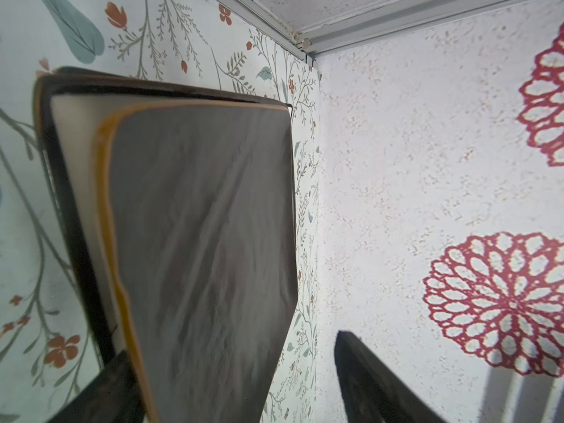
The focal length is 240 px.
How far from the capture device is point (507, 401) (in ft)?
1.426

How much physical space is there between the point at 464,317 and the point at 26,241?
1.804ft

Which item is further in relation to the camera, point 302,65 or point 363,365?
point 302,65

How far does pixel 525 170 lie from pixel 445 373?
33.4cm

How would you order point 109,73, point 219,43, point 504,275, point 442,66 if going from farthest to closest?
point 504,275 → point 442,66 → point 219,43 → point 109,73

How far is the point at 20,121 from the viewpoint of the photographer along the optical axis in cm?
8.5

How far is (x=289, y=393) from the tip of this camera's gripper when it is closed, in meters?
0.381

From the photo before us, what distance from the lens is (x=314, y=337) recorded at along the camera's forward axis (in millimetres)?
494

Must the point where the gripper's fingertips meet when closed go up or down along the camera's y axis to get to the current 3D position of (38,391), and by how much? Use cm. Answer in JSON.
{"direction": "down", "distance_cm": 3.2}

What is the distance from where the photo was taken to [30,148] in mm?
88

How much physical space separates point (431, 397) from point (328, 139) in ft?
1.596

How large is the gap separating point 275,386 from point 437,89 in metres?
0.465

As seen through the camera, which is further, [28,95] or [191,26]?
[191,26]

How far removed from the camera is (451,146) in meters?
0.389

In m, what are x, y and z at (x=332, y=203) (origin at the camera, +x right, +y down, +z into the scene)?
(0.094, -0.015, 0.483)

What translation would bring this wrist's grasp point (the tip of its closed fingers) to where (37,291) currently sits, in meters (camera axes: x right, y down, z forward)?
(-0.099, -0.015, 0.002)

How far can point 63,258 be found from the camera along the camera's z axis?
103mm

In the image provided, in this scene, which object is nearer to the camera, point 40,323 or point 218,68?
point 40,323

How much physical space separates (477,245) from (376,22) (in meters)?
0.344

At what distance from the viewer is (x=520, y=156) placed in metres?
0.362

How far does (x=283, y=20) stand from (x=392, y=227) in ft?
1.173

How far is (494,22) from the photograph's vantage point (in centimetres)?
34.2

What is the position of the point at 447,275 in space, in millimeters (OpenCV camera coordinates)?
(262, 96, 430)

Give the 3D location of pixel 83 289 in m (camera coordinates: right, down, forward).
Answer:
(-0.080, 0.029, 0.084)

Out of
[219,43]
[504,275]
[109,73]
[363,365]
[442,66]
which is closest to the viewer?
[363,365]

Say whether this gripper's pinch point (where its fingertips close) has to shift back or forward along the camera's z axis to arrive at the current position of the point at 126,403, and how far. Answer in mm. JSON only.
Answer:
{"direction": "back", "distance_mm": 33}

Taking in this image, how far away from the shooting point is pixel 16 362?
90 millimetres
